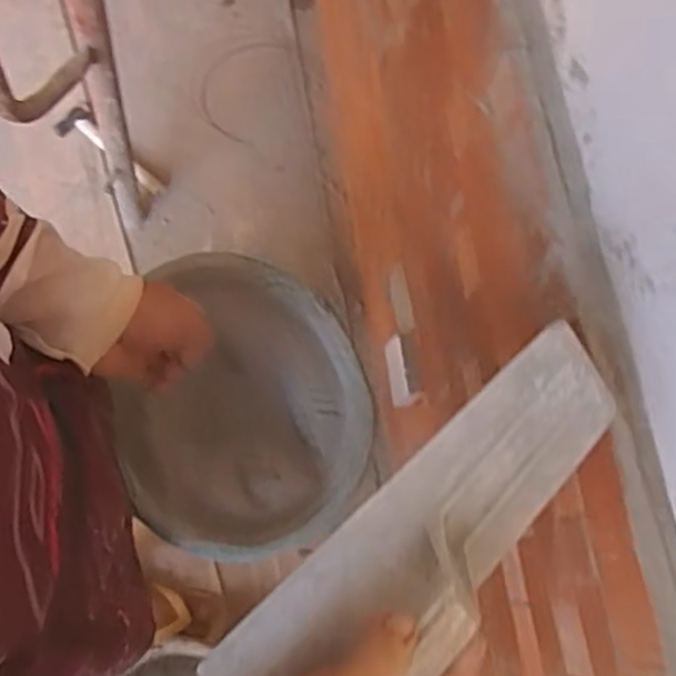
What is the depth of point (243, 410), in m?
0.75
